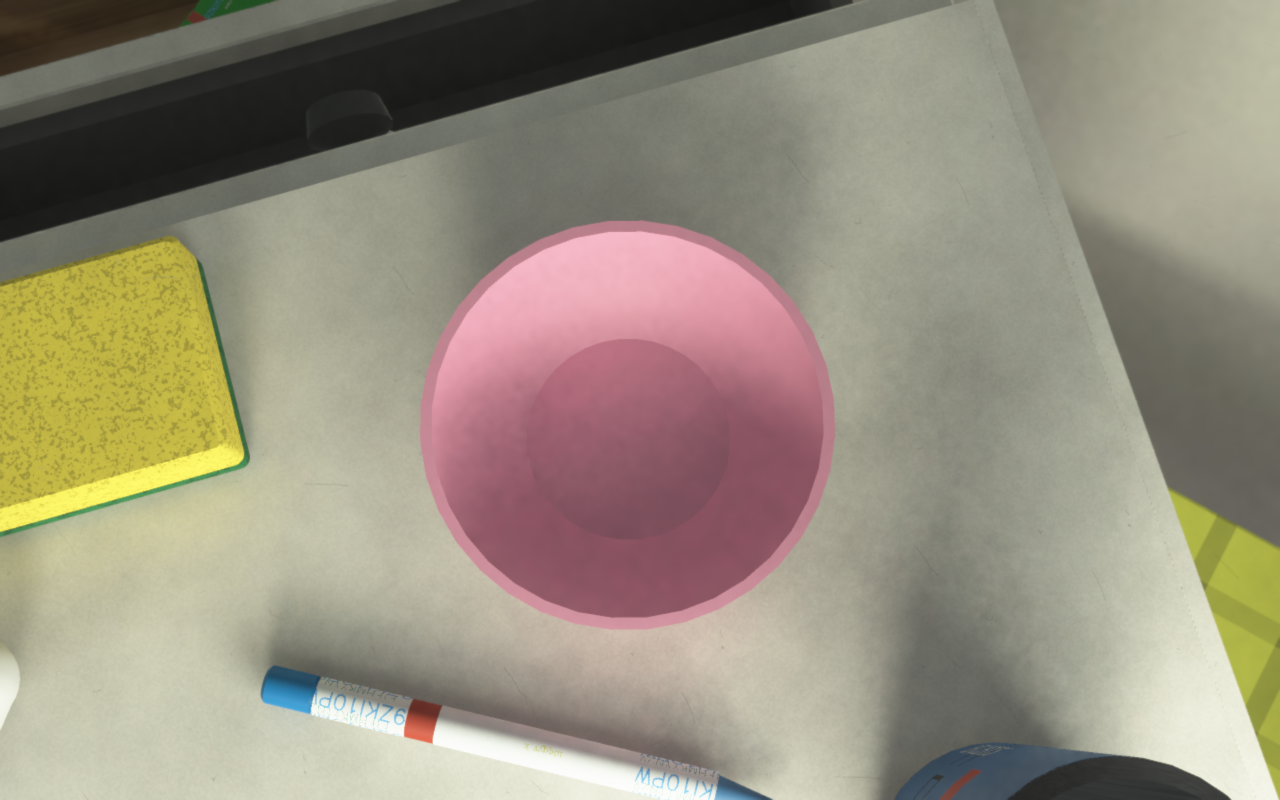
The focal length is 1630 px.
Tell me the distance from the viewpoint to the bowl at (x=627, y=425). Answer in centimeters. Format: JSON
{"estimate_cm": 44.8}
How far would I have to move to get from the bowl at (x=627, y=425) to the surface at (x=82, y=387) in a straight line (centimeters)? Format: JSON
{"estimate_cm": 14.5}
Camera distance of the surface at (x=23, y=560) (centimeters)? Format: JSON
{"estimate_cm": 44.6}
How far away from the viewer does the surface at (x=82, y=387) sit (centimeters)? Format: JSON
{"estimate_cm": 42.8}
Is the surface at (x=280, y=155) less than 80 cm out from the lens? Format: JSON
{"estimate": true}
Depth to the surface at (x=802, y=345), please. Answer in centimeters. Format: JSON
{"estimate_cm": 42.5}
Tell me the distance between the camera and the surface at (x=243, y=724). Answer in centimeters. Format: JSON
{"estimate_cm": 43.7}
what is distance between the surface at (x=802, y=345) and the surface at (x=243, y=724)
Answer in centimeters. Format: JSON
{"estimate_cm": 18.0}
